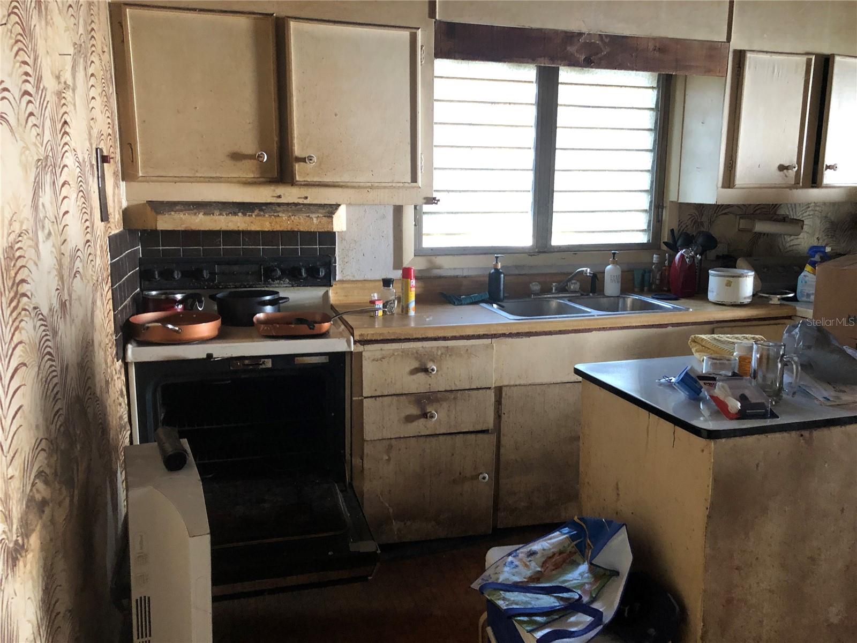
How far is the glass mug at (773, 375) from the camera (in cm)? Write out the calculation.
Edge pixels: (775, 341), (775, 403)
True size ≈ 13.4 cm
Size in the image = 403 − 341 = 62 px
Focal length ≈ 690 px
Depth = focal length × true size ÷ size in the image = 690 × 13.4 ÷ 62 = 149.1 cm
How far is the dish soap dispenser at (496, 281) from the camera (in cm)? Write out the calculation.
Edge pixels: (495, 255), (495, 303)
True size ≈ 22.6 cm
Size in the image = 303 − 255 = 48 px
Depth = focal length × true size ÷ size in the image = 690 × 22.6 ÷ 48 = 324.9 cm
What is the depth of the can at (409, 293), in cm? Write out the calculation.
Edge pixels: (408, 266), (408, 315)
True size ≈ 20.3 cm
Size in the image = 315 − 266 = 49 px
Depth = focal length × true size ÷ size in the image = 690 × 20.3 ÷ 49 = 285.9 cm
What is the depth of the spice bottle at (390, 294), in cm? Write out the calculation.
Edge pixels: (385, 277), (392, 314)
True size ≈ 15.6 cm
Size in the image = √((392 − 385)² + (314 − 277)²) = 38 px
Depth = focal length × true size ÷ size in the image = 690 × 15.6 ÷ 38 = 283.3 cm
